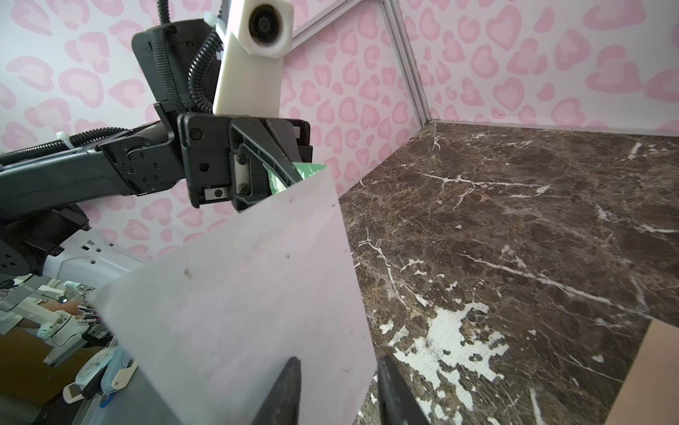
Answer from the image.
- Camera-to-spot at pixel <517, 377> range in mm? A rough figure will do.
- 258 mm.
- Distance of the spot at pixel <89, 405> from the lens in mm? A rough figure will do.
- 628 mm.
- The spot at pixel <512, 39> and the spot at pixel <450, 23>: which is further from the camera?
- The spot at pixel <450, 23>.
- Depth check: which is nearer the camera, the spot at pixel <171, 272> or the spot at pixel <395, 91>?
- The spot at pixel <171, 272>.
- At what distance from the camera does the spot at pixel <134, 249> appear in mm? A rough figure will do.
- 643 mm.
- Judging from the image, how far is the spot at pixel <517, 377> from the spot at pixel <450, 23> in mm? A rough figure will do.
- 681 mm.
